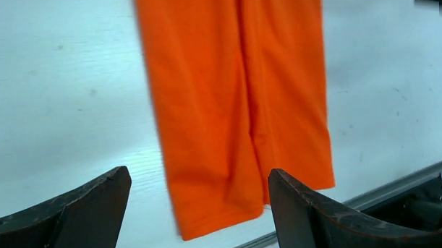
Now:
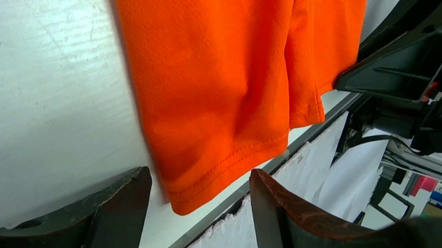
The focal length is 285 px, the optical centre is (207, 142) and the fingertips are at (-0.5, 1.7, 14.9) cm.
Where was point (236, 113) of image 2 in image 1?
[223, 188]
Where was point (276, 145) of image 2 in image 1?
[251, 211]
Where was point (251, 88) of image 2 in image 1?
[231, 173]
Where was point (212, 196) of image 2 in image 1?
[208, 232]
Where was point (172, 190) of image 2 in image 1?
[182, 224]
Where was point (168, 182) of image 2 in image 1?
[179, 218]
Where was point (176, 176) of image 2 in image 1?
[184, 215]
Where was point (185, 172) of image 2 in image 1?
[189, 214]
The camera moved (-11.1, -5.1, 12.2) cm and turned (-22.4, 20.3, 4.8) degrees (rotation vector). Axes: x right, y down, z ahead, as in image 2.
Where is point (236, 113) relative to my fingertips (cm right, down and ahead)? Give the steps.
Match in image 1: (223, 188)
Lens distortion: small
With the camera's turn undone = (223, 188) rotated by (22.4, -20.3, -4.8) degrees = (117, 76)
Shift in x = 117 − 236 = -119 px
Pixels from centre = 117 − 207 = -90 px
Depth = (focal length × move right − pixels from centre × move ahead) / shift = (285 × (-11.1) − (-90) × 12.2) / (-119) = (-3163.5 − (-1098)) / (-119) = -2065.5 / (-119) = 17.4 cm
Right of the camera = (x − centre x) × depth / focal length = (236 − 207) × 17.4 / 285 = 1.8 cm
Down from the camera = (y − centre y) × depth / focal length = (113 − 142) × 17.4 / 285 = -1.8 cm
From the fingertips = (right, down, depth) − fingertips = (1.8, -1.8, 17.4) − (-0.5, 1.7, 14.9) = (2.3, -3.5, 2.5) cm
Would the fingertips close on that exact spot? no
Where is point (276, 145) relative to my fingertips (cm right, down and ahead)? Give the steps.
Match in image 1: (251, 211)
Lens distortion: small
With the camera's turn undone = (251, 211) rotated by (22.4, -20.3, -4.8) degrees = (149, 97)
Shift in x = 149 − 276 = -127 px
Pixels from centre = 149 − 207 = -58 px
Depth = (focal length × move right − pixels from centre × move ahead) / shift = (285 × (-11.1) − (-58) × 12.2) / (-127) = (-3163.5 − (-707.6)) / (-127) = -2455.9 / (-127) = 19.3 cm
Right of the camera = (x − centre x) × depth / focal length = (276 − 207) × 19.3 / 285 = 4.7 cm
Down from the camera = (y − centre y) × depth / focal length = (145 − 142) × 19.3 / 285 = 0.2 cm
From the fingertips = (right, down, depth) − fingertips = (4.7, 0.2, 19.3) − (-0.5, 1.7, 14.9) = (5.2, -1.5, 4.4) cm
Would the fingertips close on that exact spot? no
